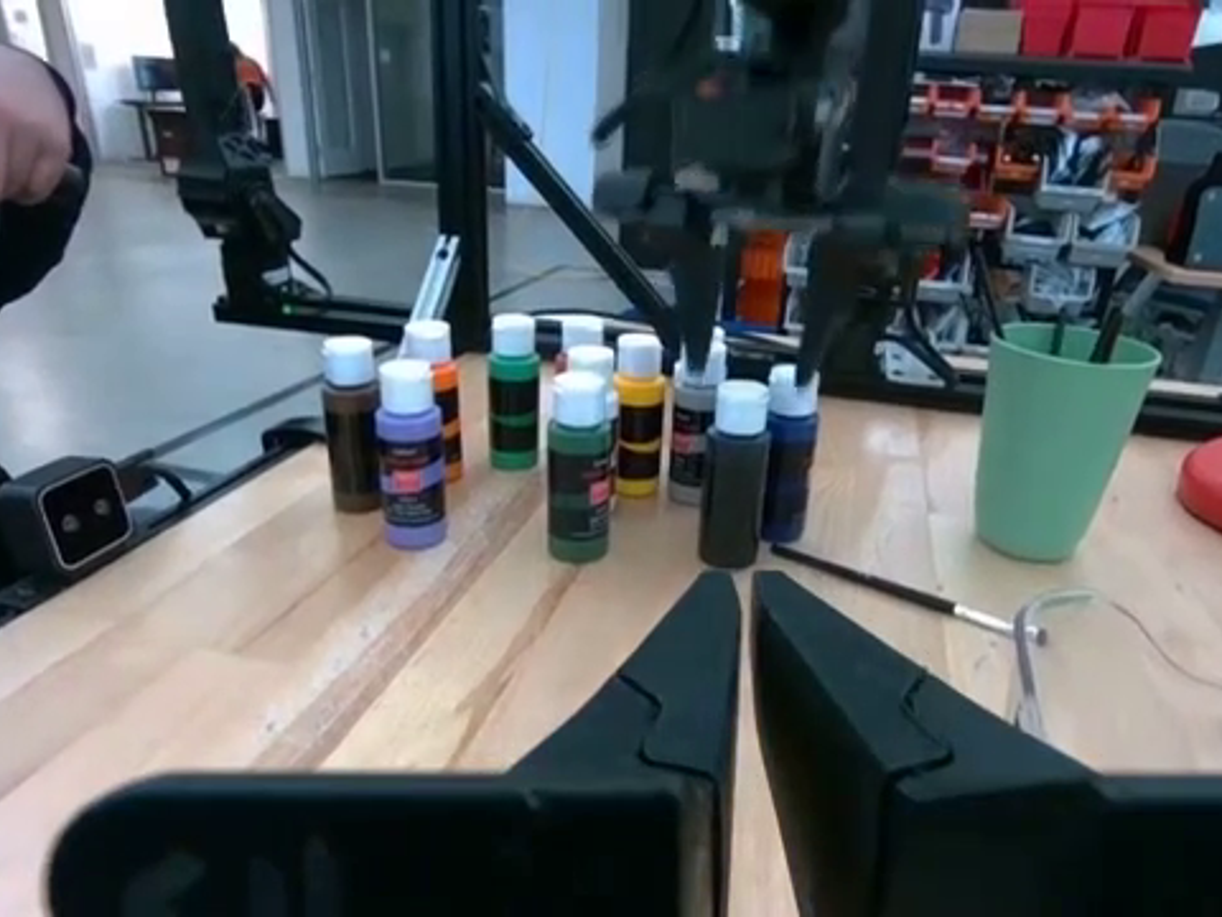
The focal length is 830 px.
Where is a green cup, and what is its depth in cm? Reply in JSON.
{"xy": [1065, 398], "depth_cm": 42.5}
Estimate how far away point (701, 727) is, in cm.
6.5
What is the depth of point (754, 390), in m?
0.422
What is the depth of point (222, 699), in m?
0.335
